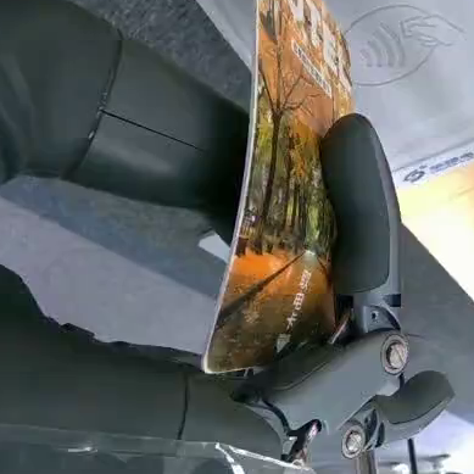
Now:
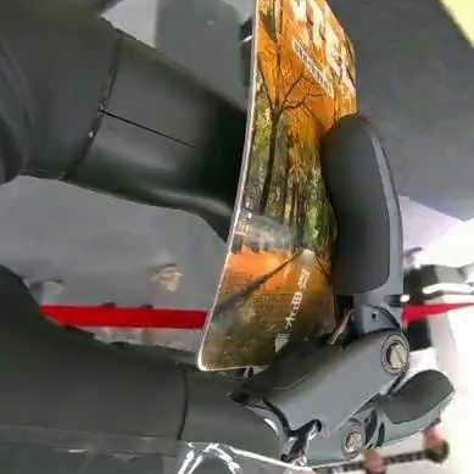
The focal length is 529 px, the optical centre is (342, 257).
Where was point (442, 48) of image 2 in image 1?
out of view
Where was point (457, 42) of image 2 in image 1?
out of view
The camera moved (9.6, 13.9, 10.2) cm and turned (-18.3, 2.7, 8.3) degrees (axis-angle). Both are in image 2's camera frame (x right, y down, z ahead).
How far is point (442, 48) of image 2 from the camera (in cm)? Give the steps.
Same point in image 1: out of view, so can't triangulate
Estimated depth ≈ 179.5 cm
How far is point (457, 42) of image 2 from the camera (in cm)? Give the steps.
Same point in image 1: out of view, so can't triangulate
Estimated depth ≈ 178.3 cm
